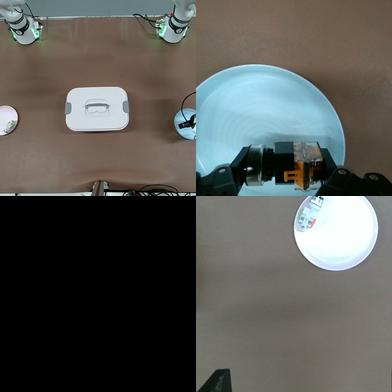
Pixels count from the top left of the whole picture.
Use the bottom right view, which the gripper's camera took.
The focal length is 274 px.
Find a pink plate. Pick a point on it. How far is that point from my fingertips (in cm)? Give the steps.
Where the fingertips would meet: at (311, 373), depth ~ 16.4 cm
Pink plate: at (345, 245), depth ~ 61.9 cm
Forward = object depth - fingertip depth = 61.9 - 16.4 = 45.5 cm
Right of the fingertips ~ 4.8 cm
Down from the fingertips ~ -12.5 cm
Total distance = sqrt(forward**2 + right**2 + down**2) = sqrt(45.5**2 + 4.8**2 + (-12.5)**2) = 47.4 cm
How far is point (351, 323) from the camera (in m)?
0.654
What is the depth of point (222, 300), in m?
0.656
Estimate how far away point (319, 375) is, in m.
0.680
